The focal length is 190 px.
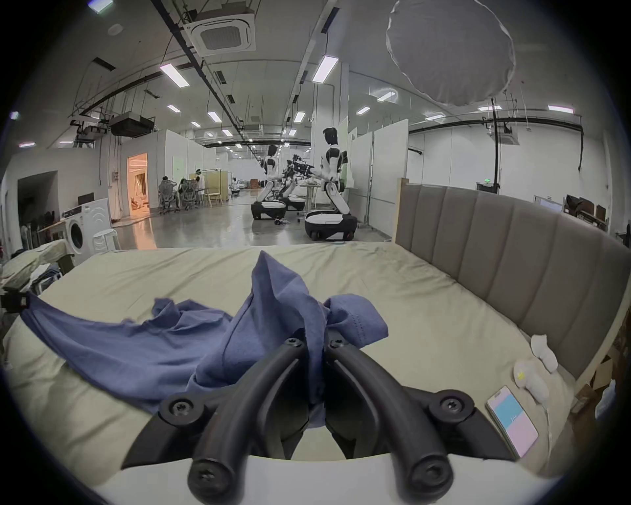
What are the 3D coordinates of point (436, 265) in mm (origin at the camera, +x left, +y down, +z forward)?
(-528, 54, 705)

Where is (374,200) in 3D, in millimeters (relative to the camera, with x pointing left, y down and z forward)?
(-1043, -933, 3133)

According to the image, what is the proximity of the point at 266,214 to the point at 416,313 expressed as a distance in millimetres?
3661

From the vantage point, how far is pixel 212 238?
2.726 meters

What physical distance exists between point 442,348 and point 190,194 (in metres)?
7.043

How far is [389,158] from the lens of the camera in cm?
250.7

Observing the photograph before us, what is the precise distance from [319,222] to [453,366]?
2.283 meters

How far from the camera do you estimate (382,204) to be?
2890 mm

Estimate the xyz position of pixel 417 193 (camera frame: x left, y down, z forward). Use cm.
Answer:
(-50.4, -29.5, 80.9)

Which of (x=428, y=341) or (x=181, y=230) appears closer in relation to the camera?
(x=428, y=341)

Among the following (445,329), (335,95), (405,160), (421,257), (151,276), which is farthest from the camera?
(335,95)

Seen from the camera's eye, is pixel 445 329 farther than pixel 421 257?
No

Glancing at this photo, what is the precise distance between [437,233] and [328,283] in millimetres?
526

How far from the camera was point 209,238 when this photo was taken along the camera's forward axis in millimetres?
2756

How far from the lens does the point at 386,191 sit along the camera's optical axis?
106.65 inches

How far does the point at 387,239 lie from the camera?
107.74 inches

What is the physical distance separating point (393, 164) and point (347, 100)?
457.0cm

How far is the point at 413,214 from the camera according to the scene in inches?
33.36

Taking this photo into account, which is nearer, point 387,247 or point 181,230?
point 387,247

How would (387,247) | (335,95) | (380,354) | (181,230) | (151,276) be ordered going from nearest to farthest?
(380,354), (151,276), (387,247), (181,230), (335,95)

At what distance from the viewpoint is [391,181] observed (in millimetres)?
2534

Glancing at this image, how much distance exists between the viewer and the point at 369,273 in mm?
664

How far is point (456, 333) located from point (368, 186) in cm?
328.3
